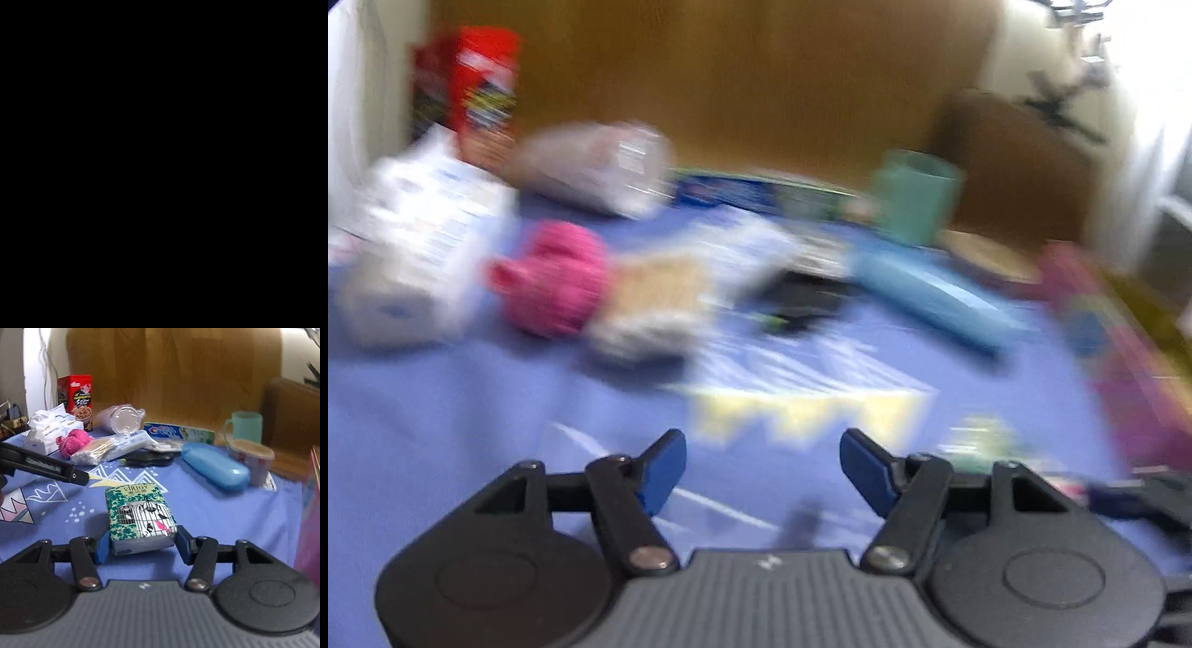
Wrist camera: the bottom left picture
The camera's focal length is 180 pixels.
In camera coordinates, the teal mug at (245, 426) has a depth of 15.2 inches.
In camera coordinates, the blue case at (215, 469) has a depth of 10.5 inches.
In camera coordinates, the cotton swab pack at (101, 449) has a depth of 12.1 inches.
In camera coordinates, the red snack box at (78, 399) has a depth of 18.3 inches.
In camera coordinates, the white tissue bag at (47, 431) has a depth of 14.0 inches.
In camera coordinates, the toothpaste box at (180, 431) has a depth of 19.0 inches.
